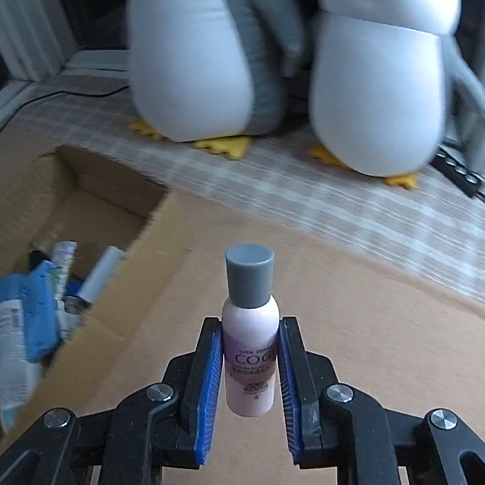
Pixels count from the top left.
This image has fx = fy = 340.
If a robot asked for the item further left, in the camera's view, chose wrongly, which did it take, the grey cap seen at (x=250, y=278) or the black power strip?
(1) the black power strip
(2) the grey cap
1
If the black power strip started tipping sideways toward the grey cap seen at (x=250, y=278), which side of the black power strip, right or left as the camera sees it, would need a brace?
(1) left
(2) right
1
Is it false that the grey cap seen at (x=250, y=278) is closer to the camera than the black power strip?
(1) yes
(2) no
2
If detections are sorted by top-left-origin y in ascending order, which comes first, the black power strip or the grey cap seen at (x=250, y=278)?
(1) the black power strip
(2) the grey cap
1
